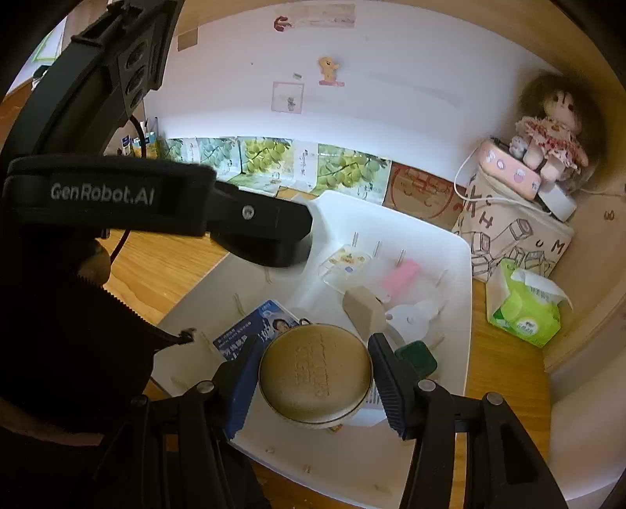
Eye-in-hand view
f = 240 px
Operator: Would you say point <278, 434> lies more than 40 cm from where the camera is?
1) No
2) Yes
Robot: 1) No
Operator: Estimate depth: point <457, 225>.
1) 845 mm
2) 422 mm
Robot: 2) 422 mm
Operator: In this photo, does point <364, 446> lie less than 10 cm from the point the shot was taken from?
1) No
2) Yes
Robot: 1) No
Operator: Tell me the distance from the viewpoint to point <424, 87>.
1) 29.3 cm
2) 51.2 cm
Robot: 1) 29.3 cm
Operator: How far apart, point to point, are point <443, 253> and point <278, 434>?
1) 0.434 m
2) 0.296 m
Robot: 2) 0.296 m
